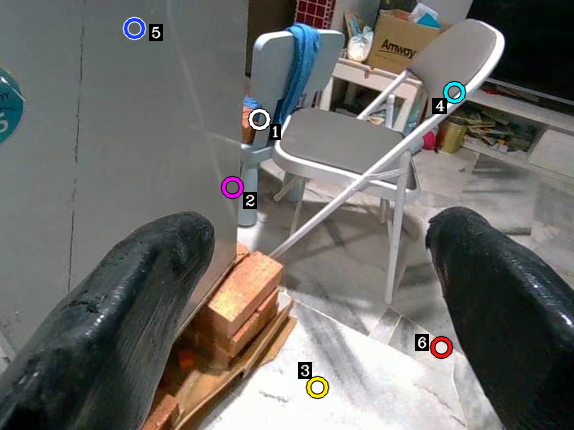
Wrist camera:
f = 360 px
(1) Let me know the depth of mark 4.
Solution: 0.74 metres
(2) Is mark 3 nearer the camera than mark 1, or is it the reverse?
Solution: mark 3
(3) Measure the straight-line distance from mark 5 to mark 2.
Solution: 0.39 metres
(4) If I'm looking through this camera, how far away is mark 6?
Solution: 0.99 metres
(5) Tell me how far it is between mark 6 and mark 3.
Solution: 0.38 metres
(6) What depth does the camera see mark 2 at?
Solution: 0.72 metres
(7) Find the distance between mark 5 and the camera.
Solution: 0.35 metres
